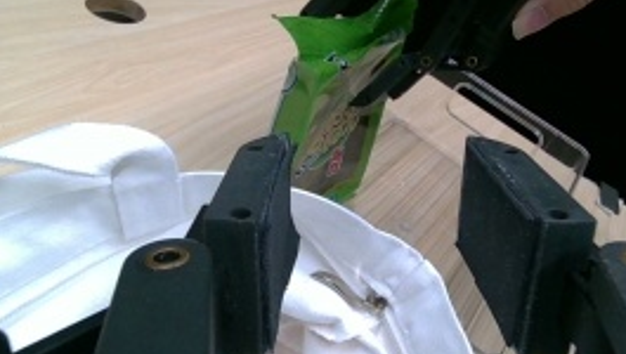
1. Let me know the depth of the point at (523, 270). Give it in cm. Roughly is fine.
That's 8 centimeters.
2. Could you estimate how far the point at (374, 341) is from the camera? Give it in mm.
207 millimeters.
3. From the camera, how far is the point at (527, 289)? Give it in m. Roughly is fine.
0.08 meters, roughly.
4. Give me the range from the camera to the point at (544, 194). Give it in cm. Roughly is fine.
Close to 8 centimeters.
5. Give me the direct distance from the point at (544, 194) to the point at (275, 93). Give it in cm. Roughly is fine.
My estimate is 38 centimeters.
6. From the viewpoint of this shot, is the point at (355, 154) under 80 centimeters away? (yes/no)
Yes.
